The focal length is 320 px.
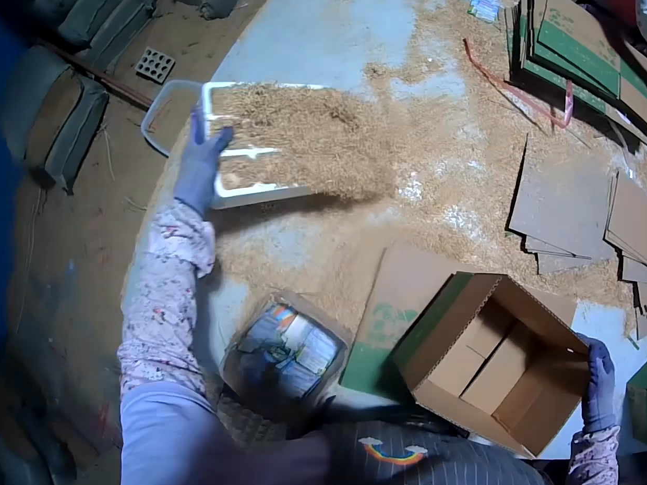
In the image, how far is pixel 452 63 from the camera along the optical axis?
60.8 cm

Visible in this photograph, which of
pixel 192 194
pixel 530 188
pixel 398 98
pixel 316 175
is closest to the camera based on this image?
pixel 192 194

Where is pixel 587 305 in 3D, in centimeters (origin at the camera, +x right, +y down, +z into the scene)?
(57.6, 16.2, 52.5)

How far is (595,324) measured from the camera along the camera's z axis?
521mm

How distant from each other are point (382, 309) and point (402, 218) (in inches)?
6.95

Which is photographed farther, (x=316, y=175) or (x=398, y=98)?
(x=398, y=98)

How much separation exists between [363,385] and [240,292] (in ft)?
0.96

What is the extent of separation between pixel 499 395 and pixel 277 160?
578 millimetres

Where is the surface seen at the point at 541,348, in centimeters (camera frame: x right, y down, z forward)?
(40.7, 21.8, 48.9)

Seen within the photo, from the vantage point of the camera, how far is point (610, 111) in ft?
1.58

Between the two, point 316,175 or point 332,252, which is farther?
point 332,252

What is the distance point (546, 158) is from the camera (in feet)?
1.80

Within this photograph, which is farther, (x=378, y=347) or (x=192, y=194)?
(x=378, y=347)

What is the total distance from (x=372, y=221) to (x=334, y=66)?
355 millimetres

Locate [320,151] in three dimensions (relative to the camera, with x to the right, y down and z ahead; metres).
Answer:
(-0.006, -0.141, 0.486)

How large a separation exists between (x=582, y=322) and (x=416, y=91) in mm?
643

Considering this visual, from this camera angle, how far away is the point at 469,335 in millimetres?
515

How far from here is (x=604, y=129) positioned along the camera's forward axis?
0.55 meters

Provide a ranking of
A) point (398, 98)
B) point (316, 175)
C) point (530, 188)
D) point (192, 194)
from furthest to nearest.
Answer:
point (398, 98)
point (530, 188)
point (316, 175)
point (192, 194)

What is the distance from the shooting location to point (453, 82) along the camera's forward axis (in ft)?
1.99

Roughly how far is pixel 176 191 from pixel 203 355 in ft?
1.27

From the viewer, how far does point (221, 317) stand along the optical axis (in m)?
0.62

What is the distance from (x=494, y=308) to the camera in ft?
1.67
